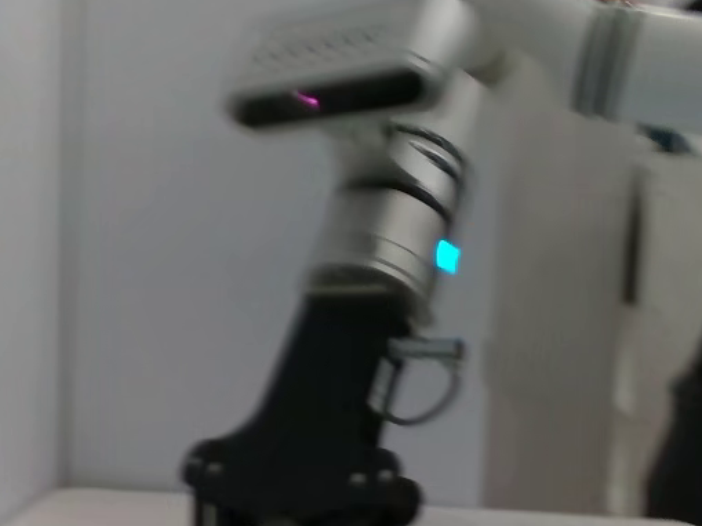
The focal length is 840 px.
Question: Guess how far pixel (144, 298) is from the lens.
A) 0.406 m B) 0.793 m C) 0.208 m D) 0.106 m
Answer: B)

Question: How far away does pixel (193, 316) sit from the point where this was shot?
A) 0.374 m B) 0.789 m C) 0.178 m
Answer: B)

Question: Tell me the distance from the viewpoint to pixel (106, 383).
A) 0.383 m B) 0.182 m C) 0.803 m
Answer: C)

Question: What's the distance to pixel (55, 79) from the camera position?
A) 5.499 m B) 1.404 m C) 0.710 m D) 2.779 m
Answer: C)

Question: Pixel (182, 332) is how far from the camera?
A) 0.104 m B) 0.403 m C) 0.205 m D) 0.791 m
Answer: D)

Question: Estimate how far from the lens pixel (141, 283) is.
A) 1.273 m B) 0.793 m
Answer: B)

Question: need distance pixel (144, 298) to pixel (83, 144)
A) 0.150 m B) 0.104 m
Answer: A)

